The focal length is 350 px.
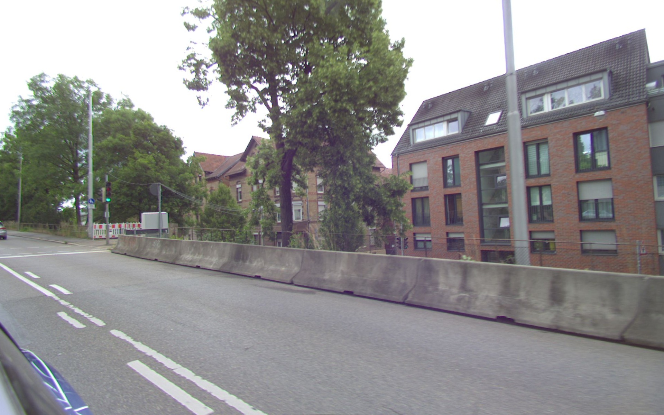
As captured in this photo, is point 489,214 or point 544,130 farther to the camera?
point 489,214

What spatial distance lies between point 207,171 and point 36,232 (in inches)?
879

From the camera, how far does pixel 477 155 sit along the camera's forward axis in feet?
80.2

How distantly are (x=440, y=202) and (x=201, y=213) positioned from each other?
19093mm

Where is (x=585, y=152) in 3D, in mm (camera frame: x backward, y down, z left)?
(-19778, -3010, -14837)

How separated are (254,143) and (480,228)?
2927 cm

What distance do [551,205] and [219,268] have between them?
2013 centimetres

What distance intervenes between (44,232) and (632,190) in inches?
2015

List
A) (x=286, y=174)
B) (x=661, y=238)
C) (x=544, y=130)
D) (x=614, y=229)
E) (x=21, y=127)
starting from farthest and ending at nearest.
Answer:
(x=21, y=127)
(x=544, y=130)
(x=614, y=229)
(x=661, y=238)
(x=286, y=174)

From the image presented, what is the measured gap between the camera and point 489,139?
23419mm

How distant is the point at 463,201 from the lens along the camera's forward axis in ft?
81.1

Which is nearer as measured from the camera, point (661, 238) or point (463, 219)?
point (661, 238)

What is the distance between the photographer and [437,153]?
85.9ft

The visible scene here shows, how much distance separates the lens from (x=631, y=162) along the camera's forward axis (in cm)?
1808

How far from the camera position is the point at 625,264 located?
18273 millimetres

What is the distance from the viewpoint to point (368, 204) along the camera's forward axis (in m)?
14.4

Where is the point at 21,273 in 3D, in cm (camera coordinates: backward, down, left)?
(-1181, 222, 1045)

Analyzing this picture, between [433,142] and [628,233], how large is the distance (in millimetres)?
13110

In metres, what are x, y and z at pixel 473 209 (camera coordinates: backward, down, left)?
(-24.16, 0.18, -10.27)

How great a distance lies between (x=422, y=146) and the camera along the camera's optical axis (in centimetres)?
2735

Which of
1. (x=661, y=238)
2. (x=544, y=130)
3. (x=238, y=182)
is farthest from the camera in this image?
(x=238, y=182)

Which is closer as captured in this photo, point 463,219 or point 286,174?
point 286,174

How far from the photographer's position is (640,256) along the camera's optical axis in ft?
58.6
